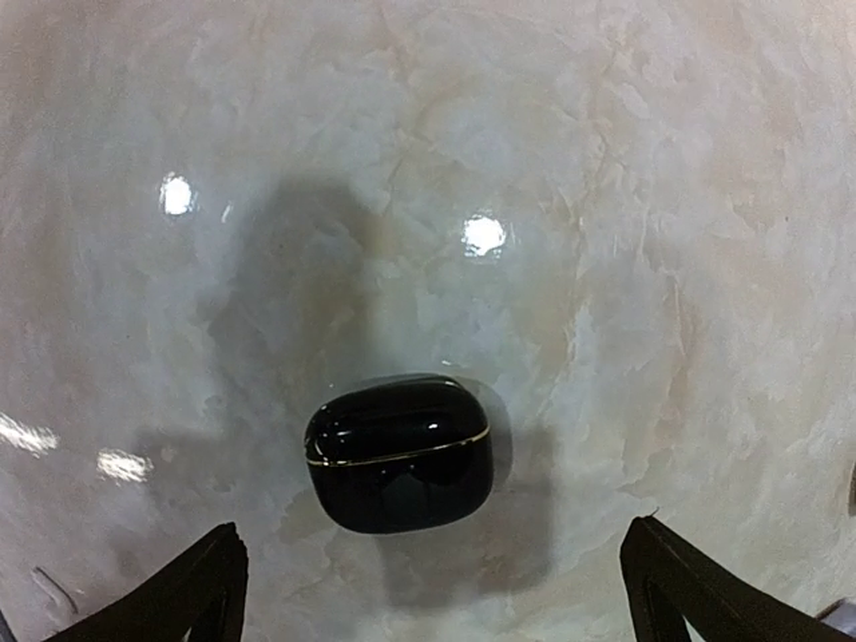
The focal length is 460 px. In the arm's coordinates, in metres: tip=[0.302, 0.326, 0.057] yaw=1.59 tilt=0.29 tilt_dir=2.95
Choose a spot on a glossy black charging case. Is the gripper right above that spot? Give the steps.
Glossy black charging case: pixel (399, 462)
Going straight down, the gripper lands at: (428, 492)
Gap right in the picture ≈ -0.008 m
Gap up in the picture ≈ 0.010 m
Picture right, in the arm's axes = (cos(yaw), sin(yaw)) = (cos(1.59), sin(1.59)) = (-0.019, 1.000)
Picture up, in the arm's axes = (-sin(yaw), cos(yaw)) = (-1.000, -0.019)
Move = gap right × picture right + gap up × picture up = -0.008 × (-0.019, 1.000) + 0.010 × (-1.000, -0.019) = (-0.010, -0.008) m
Target = tip + move = (0.302, 0.326) + (-0.010, -0.008) = (0.292, 0.318) m
Distance to move = √((-0.010)² + (-0.008)²) = 0.013 m
Lined up (within 0.02 m)? 0.013 < 0.02, so yes
